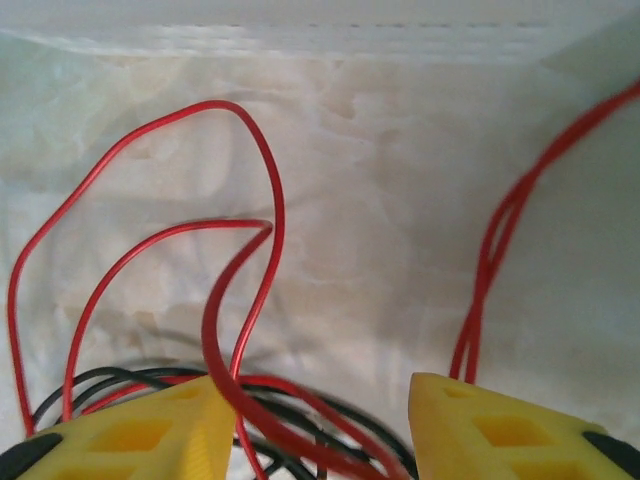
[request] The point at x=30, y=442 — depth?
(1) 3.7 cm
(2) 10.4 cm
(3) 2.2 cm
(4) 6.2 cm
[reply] (4) 6.2 cm
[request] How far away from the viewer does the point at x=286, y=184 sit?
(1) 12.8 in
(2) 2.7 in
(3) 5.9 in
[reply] (3) 5.9 in
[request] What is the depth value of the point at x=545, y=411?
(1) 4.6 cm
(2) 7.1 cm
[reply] (2) 7.1 cm
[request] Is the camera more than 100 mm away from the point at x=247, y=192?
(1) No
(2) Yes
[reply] (2) Yes
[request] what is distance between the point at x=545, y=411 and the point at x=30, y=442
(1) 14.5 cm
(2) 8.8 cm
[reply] (2) 8.8 cm
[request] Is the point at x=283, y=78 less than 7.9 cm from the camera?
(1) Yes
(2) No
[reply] (2) No
